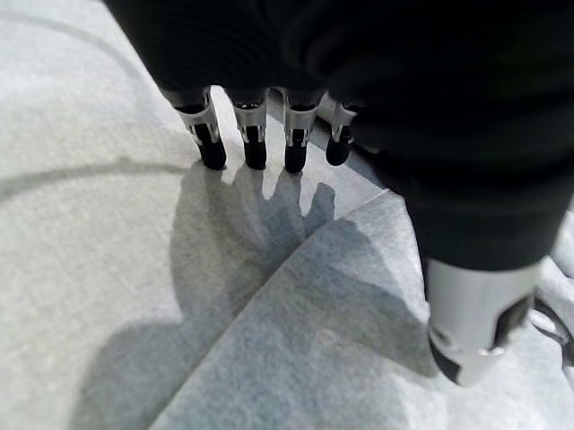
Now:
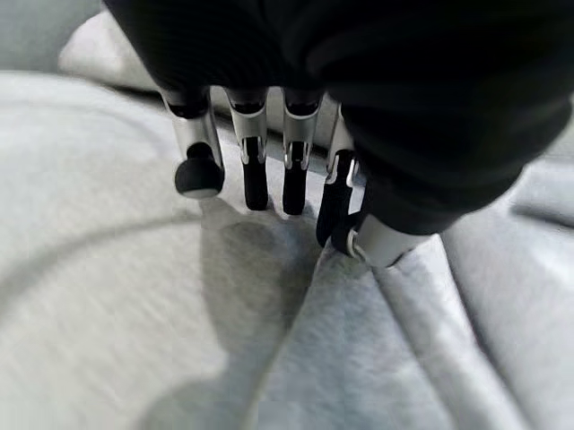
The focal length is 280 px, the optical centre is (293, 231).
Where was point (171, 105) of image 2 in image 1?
on the gripper
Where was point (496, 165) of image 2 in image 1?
on the gripper
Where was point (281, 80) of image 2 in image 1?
on the gripper
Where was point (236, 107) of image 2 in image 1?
on the gripper
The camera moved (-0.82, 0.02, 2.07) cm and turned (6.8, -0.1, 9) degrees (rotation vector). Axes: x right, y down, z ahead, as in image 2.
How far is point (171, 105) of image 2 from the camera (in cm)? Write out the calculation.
In image 1: it moves with the camera, so can't triangulate
Depth ≈ 11.0 cm
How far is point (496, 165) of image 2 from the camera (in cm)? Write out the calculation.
In image 1: it moves with the camera, so can't triangulate
Depth ≈ 5.2 cm
